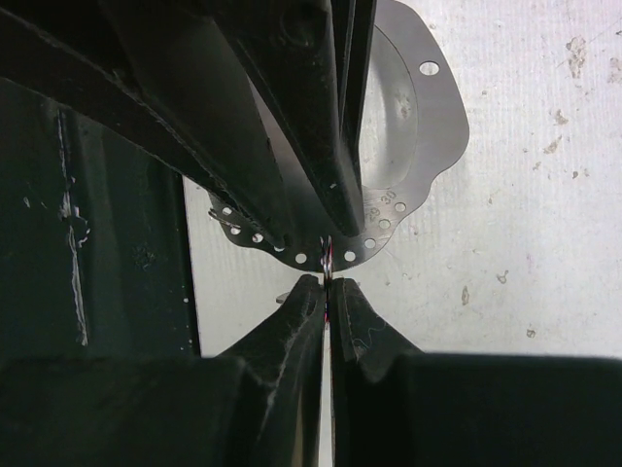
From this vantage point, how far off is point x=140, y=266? About 25.1 cm
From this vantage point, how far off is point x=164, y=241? About 24.9 cm
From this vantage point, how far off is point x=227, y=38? About 7.7 cm
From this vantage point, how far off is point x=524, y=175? About 23.1 cm
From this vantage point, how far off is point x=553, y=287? About 23.5 cm
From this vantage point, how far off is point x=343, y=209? About 12.4 cm
